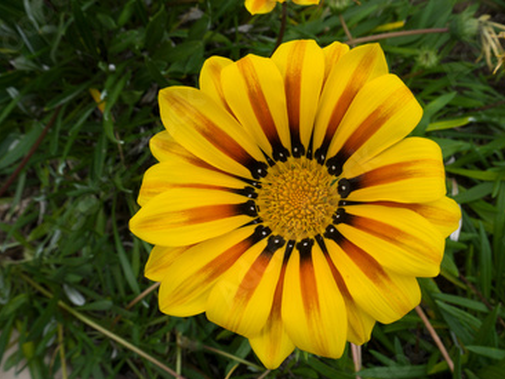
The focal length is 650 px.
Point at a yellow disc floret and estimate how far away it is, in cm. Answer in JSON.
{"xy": [297, 199], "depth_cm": 16.5}
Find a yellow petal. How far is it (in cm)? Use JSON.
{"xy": [189, 217], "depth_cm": 14.3}
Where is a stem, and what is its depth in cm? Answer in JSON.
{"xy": [109, 334], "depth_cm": 20.5}
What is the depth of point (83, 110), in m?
0.215
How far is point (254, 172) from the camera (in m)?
0.163
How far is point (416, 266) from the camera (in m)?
0.135
